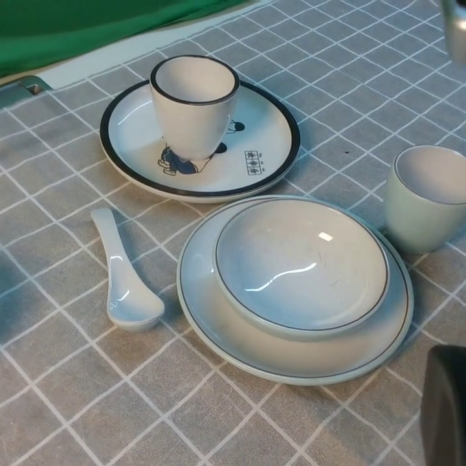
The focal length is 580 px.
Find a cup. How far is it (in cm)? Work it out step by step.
Position in the image: (195, 83)
Opposite edges: (195, 55), (195, 160)
Span in pixels = 160 - 55 = 105 px
True span ~ 9.3 cm
Distance from the camera = focal length * true span / span in pixels = 580 * 9.3 / 105 = 51.4 cm
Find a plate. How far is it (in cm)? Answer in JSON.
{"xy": [249, 164], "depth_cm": 55.7}
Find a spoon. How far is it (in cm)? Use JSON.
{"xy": [134, 303], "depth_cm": 43.6}
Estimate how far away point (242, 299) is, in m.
0.408
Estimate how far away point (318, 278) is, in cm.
45.5
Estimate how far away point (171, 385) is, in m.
0.403
